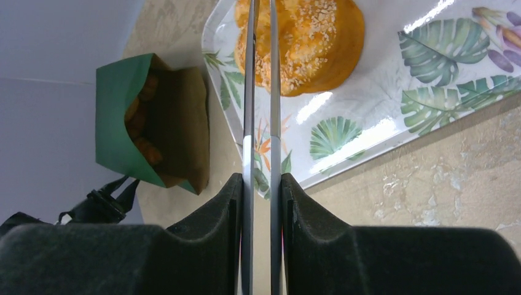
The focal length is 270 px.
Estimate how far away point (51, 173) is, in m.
0.693
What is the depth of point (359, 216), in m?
0.298
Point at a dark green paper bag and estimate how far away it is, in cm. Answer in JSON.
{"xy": [176, 125], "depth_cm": 52.9}
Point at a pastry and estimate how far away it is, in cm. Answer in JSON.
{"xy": [321, 24], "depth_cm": 22.8}
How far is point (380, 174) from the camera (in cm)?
27.7
